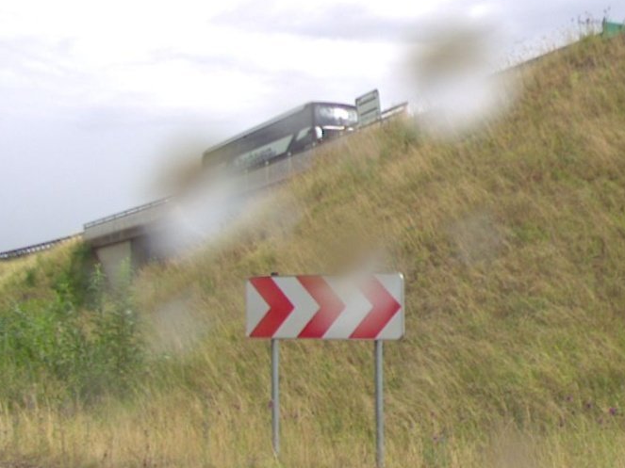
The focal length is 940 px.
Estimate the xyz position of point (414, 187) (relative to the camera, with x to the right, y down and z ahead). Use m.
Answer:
(1.74, -0.76, 15.84)

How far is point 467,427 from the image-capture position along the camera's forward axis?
8.87 meters

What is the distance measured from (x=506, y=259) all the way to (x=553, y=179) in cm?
184

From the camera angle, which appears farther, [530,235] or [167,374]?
[167,374]

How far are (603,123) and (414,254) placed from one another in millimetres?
3738

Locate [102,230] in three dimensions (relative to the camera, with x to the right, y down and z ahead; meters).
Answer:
(-12.57, -0.15, 59.14)

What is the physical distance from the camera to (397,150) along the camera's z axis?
20.3m

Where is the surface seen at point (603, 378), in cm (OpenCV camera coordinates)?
(289, 139, 903)

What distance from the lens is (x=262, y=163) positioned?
43895mm

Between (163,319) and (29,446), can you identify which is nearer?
(29,446)

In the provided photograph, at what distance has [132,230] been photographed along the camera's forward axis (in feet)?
177

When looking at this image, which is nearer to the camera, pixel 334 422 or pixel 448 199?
pixel 334 422

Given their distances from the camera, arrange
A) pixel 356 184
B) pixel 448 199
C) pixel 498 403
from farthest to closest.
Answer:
pixel 356 184 → pixel 448 199 → pixel 498 403

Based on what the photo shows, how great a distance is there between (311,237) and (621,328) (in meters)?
8.34

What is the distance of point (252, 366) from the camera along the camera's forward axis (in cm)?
1161

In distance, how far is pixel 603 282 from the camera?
10611mm

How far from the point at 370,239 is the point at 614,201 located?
3709mm

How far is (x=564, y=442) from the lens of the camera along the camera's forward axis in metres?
8.14

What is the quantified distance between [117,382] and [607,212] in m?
6.76

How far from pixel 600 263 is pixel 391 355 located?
2.82 m

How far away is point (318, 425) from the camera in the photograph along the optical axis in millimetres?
9728

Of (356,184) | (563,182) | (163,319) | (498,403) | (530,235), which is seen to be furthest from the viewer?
(356,184)

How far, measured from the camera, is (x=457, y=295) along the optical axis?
1143 centimetres
